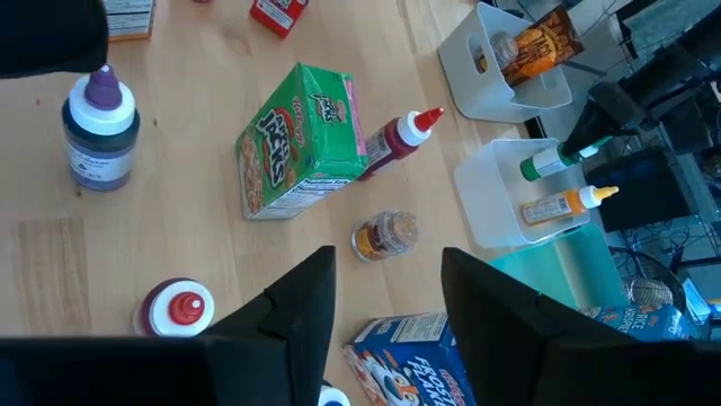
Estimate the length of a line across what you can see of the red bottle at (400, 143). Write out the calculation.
Actual span ≈ 3.3 cm
Endpoints: (387, 124), (408, 155)
Span in the image = √((408 − 387)² + (155 − 124)²) = 37 px
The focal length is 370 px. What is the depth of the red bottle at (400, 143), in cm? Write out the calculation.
Depth = focal length × actual span ÷ span in the image = 370 × 3.3 ÷ 37 = 33.0 cm
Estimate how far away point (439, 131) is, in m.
0.49
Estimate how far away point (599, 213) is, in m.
2.64
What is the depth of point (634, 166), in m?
2.46
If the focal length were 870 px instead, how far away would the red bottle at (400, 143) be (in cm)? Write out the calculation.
Depth = focal length × actual span ÷ span in the image = 870 × 3.3 ÷ 37 = 77.6 cm
